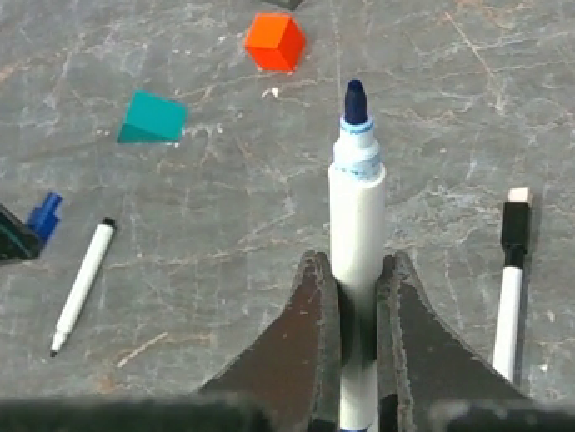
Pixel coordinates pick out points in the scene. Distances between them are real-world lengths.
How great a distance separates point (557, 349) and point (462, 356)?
250 mm

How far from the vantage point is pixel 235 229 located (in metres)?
0.421

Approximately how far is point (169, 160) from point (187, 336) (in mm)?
119

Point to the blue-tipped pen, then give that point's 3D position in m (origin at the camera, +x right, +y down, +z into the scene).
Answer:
(355, 192), at (0.011, -0.004, 0.112)

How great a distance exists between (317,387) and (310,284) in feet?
0.140

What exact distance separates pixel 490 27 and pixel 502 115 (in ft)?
0.206

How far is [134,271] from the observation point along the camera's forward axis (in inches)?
17.30

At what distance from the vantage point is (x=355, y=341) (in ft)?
0.321

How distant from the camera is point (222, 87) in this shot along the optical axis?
47.4cm

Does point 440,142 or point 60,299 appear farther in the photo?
point 60,299

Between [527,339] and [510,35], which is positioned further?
[510,35]

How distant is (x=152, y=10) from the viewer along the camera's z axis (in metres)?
0.536

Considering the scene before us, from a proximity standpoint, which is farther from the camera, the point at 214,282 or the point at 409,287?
the point at 214,282

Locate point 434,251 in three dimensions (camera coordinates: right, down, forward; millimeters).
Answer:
(76, 18, 363)

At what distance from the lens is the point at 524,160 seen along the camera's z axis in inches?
14.27

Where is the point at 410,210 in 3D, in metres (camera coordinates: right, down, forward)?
(0.066, -0.003, 0.378)

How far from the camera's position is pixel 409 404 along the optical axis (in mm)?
76

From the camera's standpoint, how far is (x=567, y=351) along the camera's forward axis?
1.034ft
